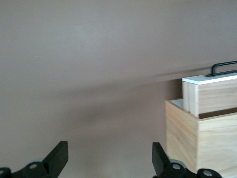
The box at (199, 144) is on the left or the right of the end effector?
Right
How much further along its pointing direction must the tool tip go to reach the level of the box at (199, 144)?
23.4 centimeters
